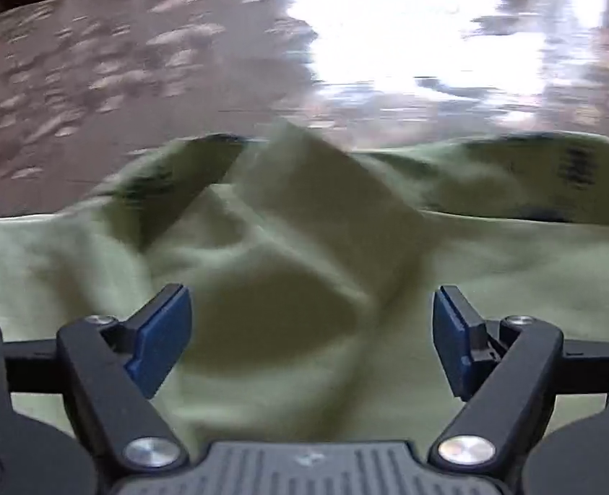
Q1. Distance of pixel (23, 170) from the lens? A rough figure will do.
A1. 35 centimetres.

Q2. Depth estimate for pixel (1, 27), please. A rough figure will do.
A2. 57 centimetres.

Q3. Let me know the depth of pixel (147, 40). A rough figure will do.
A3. 43 centimetres.

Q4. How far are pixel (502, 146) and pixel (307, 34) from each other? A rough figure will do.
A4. 21 centimetres.

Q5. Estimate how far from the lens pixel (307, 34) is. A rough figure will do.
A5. 38 centimetres.

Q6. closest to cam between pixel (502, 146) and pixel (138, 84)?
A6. Pixel (502, 146).

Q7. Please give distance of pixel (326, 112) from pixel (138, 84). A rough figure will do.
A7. 17 centimetres.

